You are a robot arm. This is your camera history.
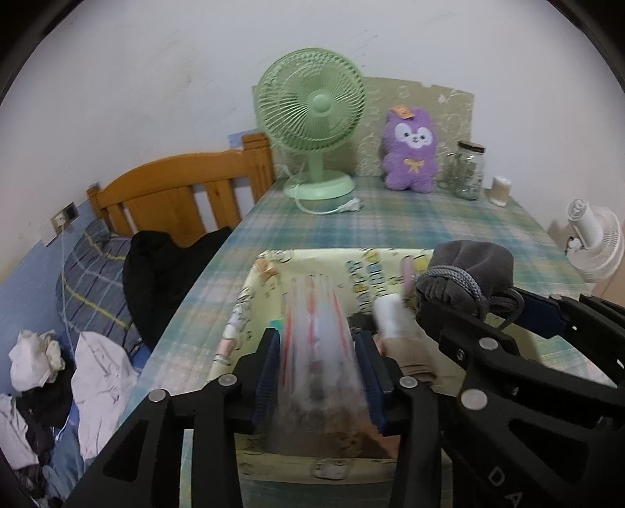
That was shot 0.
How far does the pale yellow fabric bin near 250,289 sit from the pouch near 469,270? 13.3 centimetres
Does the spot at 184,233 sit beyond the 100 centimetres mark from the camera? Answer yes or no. No
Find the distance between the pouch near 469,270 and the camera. 9.9 centimetres
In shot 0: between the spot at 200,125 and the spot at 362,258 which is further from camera The spot at 200,125
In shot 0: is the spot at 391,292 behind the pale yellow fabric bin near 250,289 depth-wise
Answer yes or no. Yes
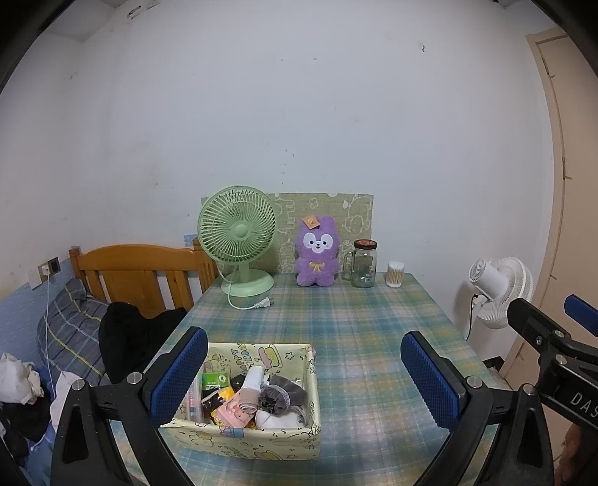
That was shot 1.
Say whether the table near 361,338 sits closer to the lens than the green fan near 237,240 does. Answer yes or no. Yes
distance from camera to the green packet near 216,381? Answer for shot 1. 28.4 centimetres
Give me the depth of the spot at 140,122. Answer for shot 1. 68.6 centimetres
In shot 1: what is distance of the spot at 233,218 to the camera 57.8 centimetres
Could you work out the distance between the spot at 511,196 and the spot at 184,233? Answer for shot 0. 113.5 centimetres
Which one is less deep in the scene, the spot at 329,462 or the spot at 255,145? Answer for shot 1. The spot at 329,462
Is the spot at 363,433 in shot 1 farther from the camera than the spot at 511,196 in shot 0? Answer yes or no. No
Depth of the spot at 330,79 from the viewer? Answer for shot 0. 32.5 centimetres
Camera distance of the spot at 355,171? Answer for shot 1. 73.1 centimetres
